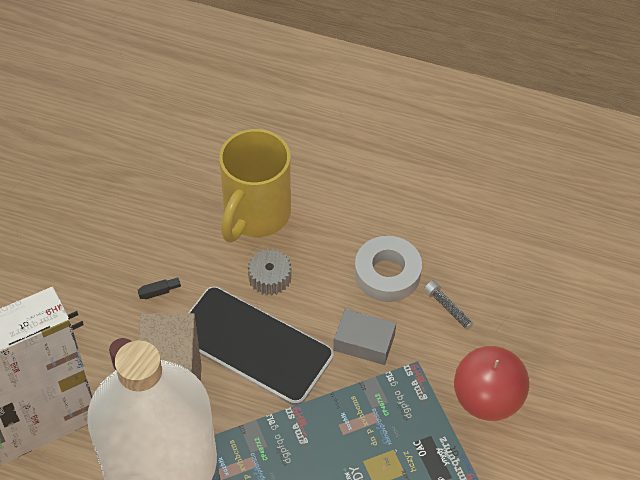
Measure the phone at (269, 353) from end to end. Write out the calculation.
True span ≈ 14.3 cm
Opposite edges: (190, 310), (318, 380)
Apparent span = √((318 - 190)² + (380 - 310)²) = 146 px
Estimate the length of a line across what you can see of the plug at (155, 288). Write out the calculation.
True span ≈ 4.1 cm
Opposite edges: (138, 294), (179, 282)
Apparent span = √((179 - 138)² + (294 - 282)²) = 43 px
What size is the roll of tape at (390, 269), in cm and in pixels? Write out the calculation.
True span ≈ 6.4 cm
Opposite edges: (355, 269), (421, 269)
Apparent span = 421 - 355 = 66 px
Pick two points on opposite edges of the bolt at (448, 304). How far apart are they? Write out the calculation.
True span ≈ 6.0 cm
Opposite edges: (427, 283), (470, 326)
Apparent span = √((470 - 427)² + (326 - 283)²) = 61 px
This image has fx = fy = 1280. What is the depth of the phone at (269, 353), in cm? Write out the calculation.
Depth = focal length · true span / apparent span = 1280 · 14.3 / 146 = 125.4 cm
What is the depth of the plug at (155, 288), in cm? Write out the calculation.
Depth = focal length · true span / apparent span = 1280 · 4.1 / 43 = 122.0 cm
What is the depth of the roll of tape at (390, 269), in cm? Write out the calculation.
Depth = focal length · true span / apparent span = 1280 · 6.4 / 66 = 124.1 cm
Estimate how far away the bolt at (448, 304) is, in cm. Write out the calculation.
Depth = focal length · true span / apparent span = 1280 · 6.0 / 61 = 125.9 cm
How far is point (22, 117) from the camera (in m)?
1.372
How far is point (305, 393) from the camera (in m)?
1.180
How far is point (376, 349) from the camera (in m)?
1.190
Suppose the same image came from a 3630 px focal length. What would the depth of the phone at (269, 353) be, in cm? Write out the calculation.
Depth = focal length · true span / apparent span = 3630 · 14.3 / 146 = 355.5 cm
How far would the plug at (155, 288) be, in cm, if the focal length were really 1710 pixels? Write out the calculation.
Depth = focal length · true span / apparent span = 1710 · 4.1 / 43 = 163.0 cm
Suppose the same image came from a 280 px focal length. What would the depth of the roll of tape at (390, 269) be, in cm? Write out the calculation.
Depth = focal length · true span / apparent span = 280 · 6.4 / 66 = 27.2 cm
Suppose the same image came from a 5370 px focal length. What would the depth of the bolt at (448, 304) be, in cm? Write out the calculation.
Depth = focal length · true span / apparent span = 5370 · 6.0 / 61 = 528.2 cm
